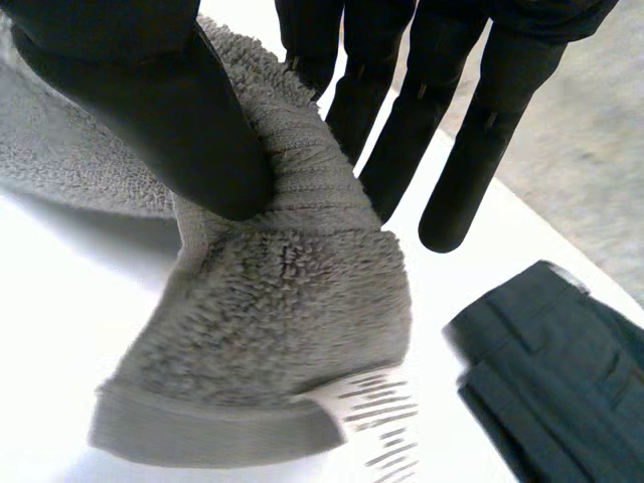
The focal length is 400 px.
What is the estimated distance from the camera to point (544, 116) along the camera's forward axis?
0.561 meters

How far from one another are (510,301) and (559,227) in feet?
1.240

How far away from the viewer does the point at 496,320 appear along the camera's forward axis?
0.981ft

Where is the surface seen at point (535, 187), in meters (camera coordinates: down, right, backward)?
(-0.078, 0.334, -0.606)

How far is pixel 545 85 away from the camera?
54.4 centimetres

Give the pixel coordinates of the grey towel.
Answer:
(292, 302)

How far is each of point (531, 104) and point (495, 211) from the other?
0.168 m

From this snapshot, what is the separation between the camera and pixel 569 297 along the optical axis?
0.357 metres

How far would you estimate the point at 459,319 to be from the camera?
0.310 metres

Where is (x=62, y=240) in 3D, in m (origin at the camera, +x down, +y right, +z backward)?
(0.002, -0.148, -0.228)

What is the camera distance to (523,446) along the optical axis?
10.45 inches

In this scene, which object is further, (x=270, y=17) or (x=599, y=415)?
(x=270, y=17)

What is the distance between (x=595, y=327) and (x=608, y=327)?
0.088 feet

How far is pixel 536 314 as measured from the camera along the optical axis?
1.036 ft

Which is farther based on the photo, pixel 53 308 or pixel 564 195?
pixel 564 195

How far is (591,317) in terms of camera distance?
350mm

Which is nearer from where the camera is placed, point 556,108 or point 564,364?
point 564,364

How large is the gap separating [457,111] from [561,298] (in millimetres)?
375
